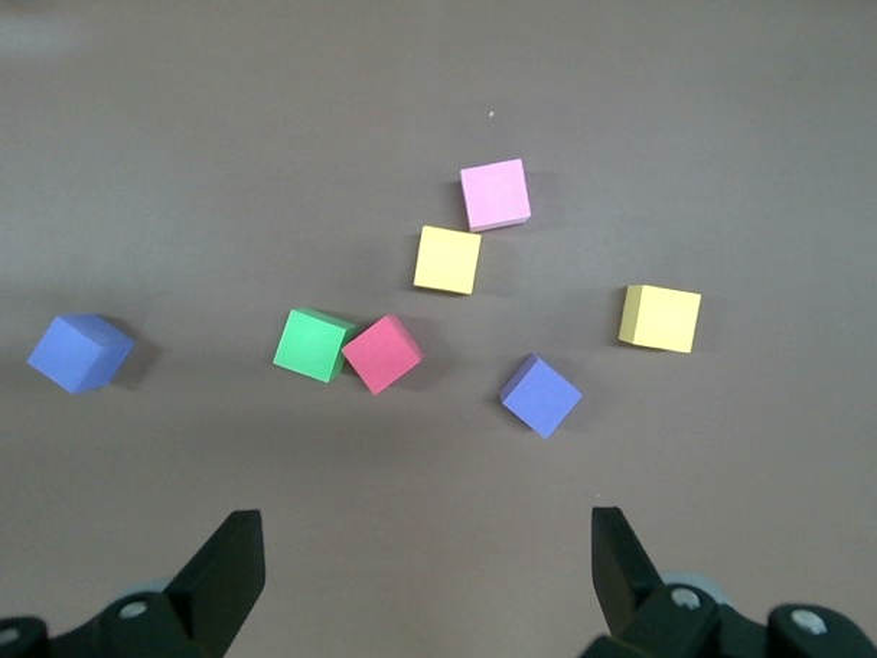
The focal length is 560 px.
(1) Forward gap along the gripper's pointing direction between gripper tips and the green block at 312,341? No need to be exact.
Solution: 16 inches.
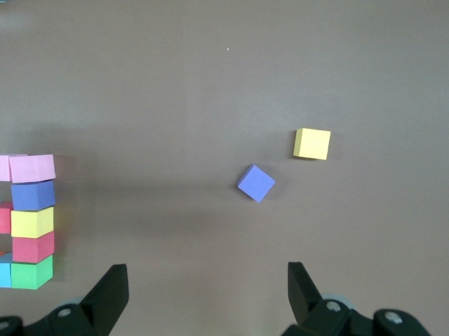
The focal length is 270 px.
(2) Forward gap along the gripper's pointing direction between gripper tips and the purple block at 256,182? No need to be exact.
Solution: 17 inches.
